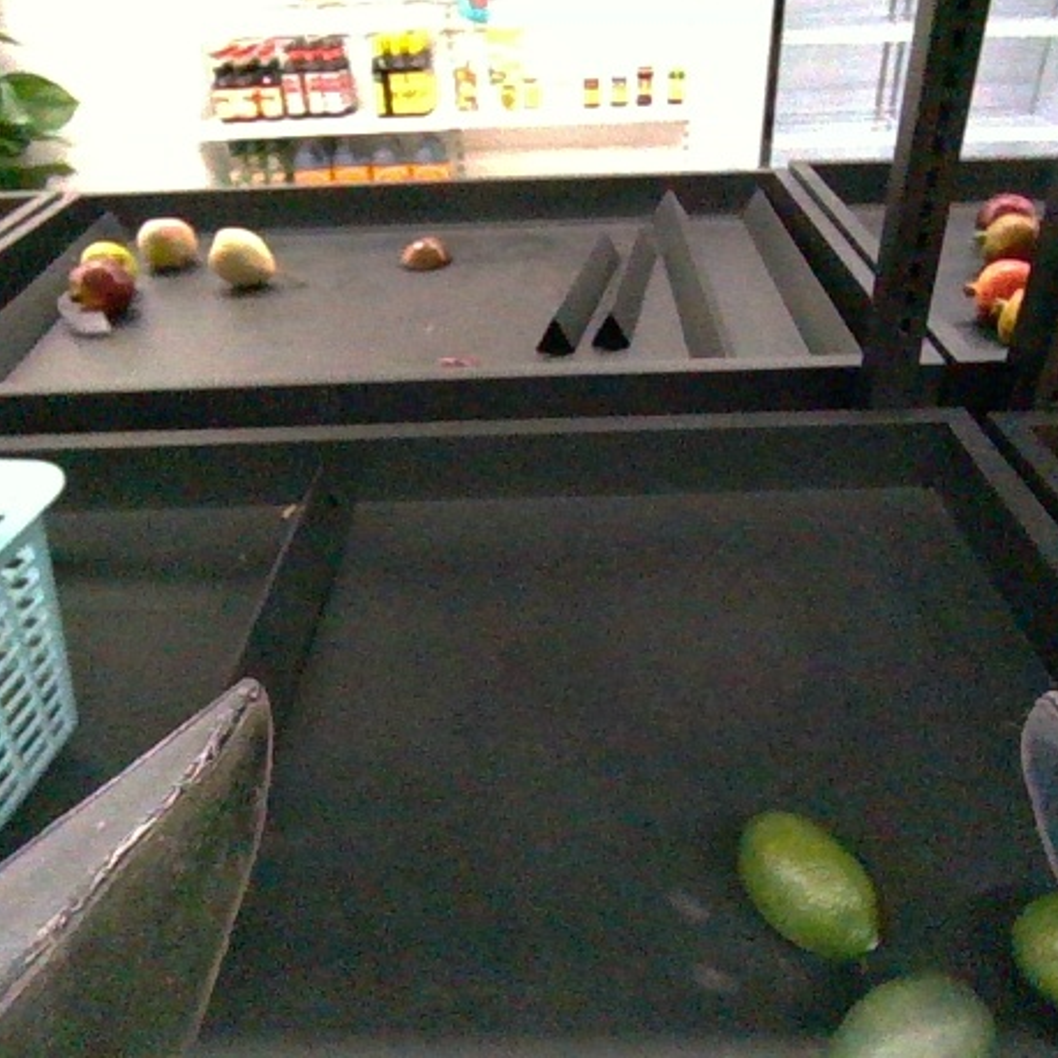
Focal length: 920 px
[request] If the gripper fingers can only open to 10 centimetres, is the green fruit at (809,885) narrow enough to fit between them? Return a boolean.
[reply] true
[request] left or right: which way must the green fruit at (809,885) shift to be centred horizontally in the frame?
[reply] left
